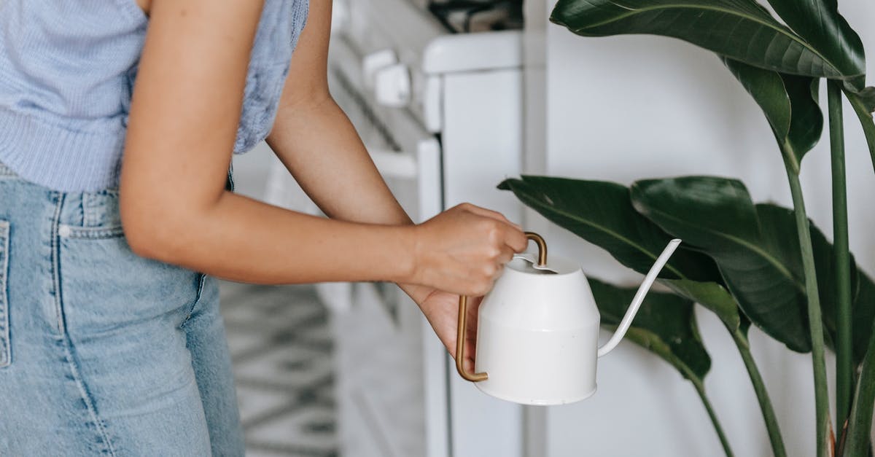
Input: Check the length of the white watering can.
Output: 0.23 meters.
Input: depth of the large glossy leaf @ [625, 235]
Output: 1.65 meters.
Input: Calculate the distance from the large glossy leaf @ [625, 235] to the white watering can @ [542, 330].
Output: 0.30 meters.
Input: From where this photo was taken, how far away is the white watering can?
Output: 1.38 meters.
